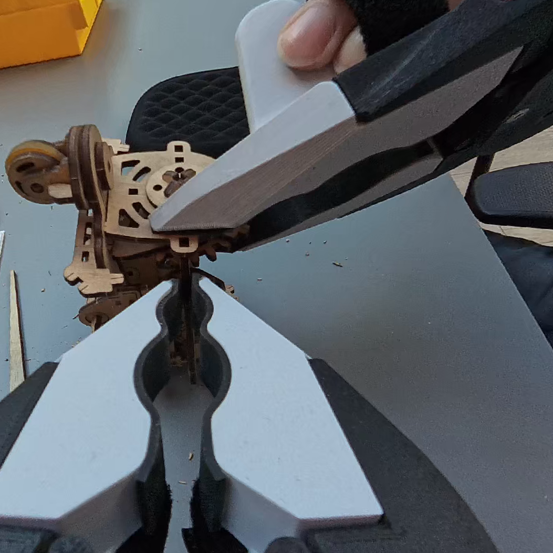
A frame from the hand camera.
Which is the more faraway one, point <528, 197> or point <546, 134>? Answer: Point <546, 134>.
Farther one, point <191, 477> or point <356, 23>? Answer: Point <191, 477>.
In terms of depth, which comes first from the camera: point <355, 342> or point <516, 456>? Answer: Point <516, 456>.
